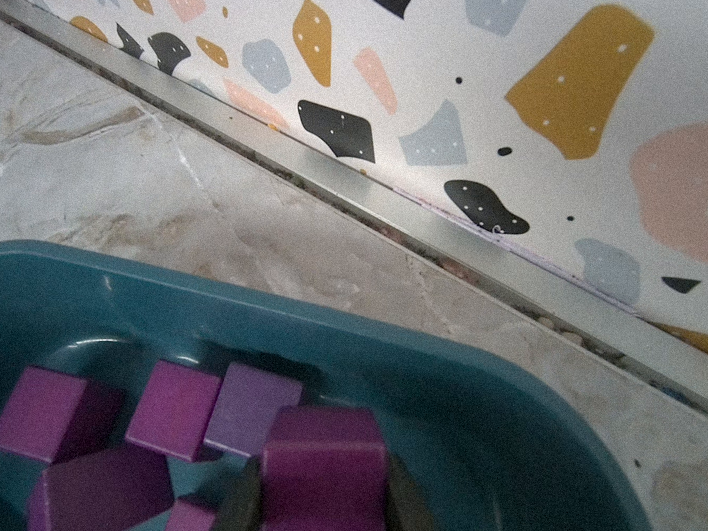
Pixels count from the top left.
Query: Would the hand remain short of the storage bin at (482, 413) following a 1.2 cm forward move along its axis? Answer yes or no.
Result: yes
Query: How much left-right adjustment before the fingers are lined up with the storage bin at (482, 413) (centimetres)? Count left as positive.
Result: -5.4
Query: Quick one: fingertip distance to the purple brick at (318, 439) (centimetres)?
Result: 1.7
